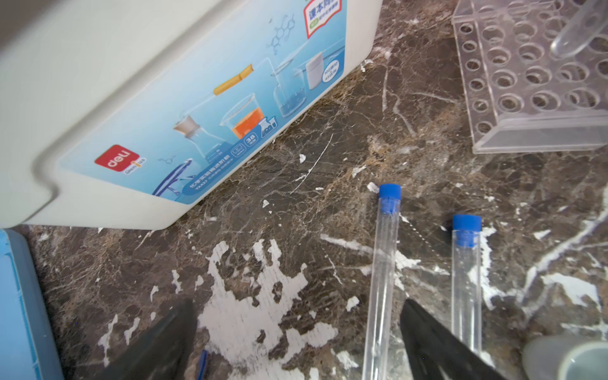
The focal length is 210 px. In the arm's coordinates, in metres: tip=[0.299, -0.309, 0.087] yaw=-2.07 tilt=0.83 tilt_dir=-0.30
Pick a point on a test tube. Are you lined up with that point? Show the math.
Test tube: at (467, 223)
Spot straight below the gripper: (315, 294)
Offset right in the picture: about 0.107 m
Offset up in the picture: about 0.044 m
Picture right, in the arm's axes = (cos(yaw), sin(yaw)) = (cos(-2.07), sin(-2.07)) = (-0.479, -0.878)
Picture up, in the arm's axes = (-sin(yaw), cos(yaw)) = (0.878, -0.479)
Move = offset right * picture right + offset up * picture up = 0.107 * (-0.479, -0.878) + 0.044 * (0.878, -0.479) = (-0.013, -0.115) m
Goal = tip + move = (0.299, -0.309) + (-0.013, -0.115) = (0.286, -0.424) m
Length of the move = sqrt((-0.013)^2 + (-0.115)^2) = 0.116 m
Lined up (within 0.02 m)? 0.116 >= 0.02, so no
